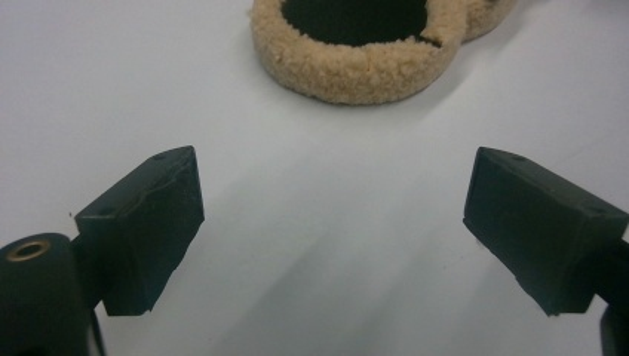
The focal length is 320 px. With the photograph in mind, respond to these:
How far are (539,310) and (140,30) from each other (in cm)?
28.9

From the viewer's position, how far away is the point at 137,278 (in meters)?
0.067

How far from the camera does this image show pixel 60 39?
0.229 m

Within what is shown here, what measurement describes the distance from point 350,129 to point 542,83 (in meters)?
0.125

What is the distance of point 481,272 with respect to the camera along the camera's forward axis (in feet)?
0.424

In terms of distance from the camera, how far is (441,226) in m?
0.141

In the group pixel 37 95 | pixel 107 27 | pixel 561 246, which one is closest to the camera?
pixel 561 246

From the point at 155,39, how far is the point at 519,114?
0.795 feet

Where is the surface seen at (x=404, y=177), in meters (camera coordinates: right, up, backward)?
(0.043, 0.000, -0.156)

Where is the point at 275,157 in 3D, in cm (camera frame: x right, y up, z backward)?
(-2.0, 1.0, -16.3)

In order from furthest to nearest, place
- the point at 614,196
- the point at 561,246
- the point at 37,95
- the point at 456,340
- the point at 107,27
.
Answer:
the point at 107,27 > the point at 37,95 > the point at 614,196 > the point at 456,340 > the point at 561,246

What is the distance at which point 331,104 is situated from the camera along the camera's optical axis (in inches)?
7.32

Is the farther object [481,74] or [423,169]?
[481,74]

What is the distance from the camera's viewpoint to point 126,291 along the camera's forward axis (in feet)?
0.220

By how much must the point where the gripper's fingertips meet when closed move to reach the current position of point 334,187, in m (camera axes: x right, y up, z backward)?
(0.005, -0.009, -0.045)

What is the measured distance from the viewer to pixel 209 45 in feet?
0.728

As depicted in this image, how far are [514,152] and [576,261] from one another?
0.117m

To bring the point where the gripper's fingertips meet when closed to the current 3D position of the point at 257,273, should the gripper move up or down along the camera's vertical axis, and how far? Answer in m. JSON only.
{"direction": "down", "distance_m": 0.043}

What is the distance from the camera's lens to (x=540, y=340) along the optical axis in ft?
0.376

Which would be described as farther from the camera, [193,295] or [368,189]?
[368,189]

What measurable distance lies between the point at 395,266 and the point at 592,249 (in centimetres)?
7.5

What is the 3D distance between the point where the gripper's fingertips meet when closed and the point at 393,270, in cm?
5.5

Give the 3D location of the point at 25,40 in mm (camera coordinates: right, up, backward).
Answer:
(-205, 98, -228)

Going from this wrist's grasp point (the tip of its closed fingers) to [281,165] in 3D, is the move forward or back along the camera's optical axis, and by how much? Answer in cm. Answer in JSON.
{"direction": "forward", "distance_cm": 5.3}

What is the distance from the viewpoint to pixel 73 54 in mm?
218

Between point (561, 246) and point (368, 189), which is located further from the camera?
point (368, 189)

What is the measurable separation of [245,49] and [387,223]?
15.4 cm
